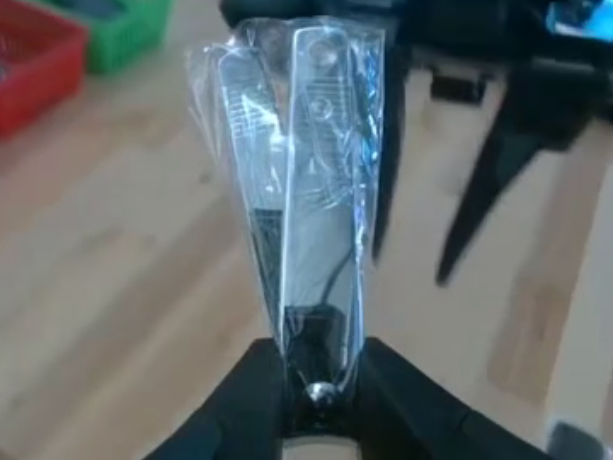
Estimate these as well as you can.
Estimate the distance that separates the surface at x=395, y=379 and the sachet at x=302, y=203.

~4 cm

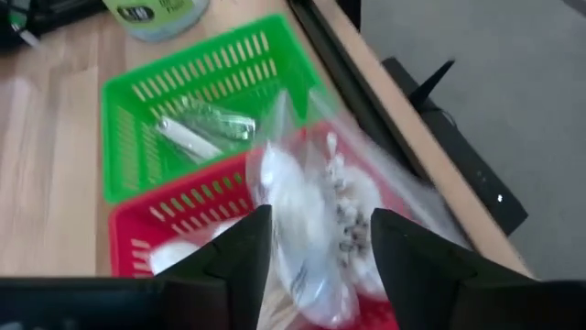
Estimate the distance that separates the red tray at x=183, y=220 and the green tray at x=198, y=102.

~11 cm

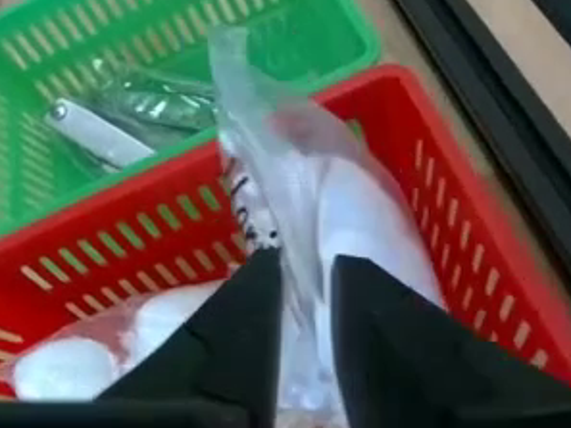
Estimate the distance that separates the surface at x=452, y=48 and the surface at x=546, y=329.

~12 cm

